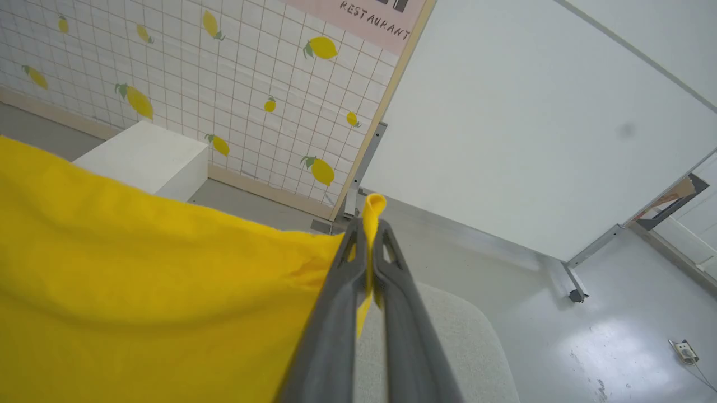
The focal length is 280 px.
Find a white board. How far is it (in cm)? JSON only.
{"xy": [546, 133], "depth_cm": 96.4}
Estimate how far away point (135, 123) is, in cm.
88.5
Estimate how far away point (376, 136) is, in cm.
101.9
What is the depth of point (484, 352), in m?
0.464
